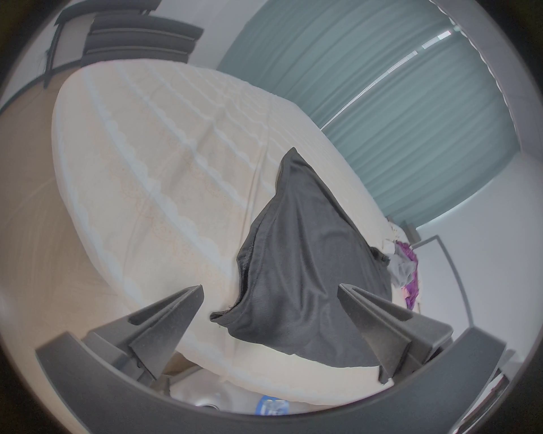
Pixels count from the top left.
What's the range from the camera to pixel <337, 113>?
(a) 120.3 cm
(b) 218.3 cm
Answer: (a)
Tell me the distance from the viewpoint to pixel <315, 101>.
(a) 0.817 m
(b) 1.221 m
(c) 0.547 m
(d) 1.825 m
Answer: (b)
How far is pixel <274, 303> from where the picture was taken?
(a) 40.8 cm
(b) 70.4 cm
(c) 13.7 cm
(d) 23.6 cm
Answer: (c)
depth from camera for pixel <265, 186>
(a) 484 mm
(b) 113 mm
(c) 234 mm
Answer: (c)
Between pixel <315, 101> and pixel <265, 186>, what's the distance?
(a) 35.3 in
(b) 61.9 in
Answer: (b)
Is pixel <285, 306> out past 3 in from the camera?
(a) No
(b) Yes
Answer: (b)
